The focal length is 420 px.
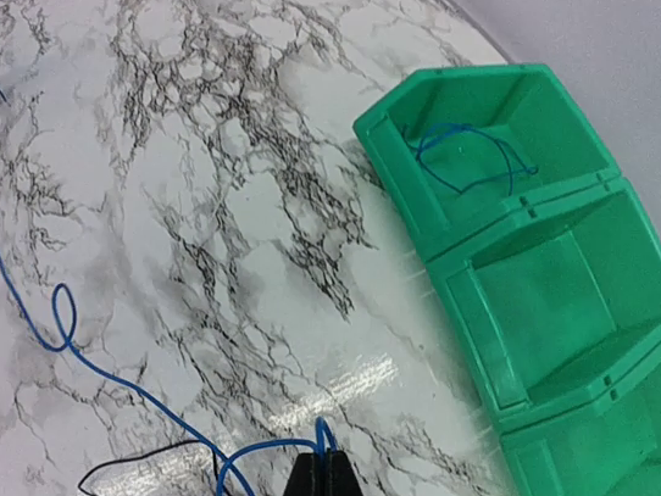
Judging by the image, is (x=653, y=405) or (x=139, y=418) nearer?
(x=139, y=418)

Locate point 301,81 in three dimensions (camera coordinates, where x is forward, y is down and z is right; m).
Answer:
(0.356, -0.149, -0.025)

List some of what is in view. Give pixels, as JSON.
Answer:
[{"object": "green bin", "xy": [573, 371]}]

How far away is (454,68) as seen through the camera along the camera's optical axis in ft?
0.93

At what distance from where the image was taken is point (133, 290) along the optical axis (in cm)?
25.7

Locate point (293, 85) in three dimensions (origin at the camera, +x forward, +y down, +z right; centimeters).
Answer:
(35.2, -14.3, -3.2)

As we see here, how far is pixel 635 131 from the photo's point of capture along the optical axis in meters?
0.35

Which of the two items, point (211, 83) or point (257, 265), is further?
point (211, 83)

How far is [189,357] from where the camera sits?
24.7cm

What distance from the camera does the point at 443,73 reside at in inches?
11.00

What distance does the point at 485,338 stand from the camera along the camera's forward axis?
0.24 m

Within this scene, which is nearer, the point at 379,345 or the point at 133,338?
the point at 133,338

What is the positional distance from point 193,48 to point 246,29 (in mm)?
58

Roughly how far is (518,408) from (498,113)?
25.7 cm

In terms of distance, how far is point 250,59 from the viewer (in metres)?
0.36

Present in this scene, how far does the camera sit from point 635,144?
355mm

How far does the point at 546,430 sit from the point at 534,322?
4.07 inches

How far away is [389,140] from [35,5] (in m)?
0.46
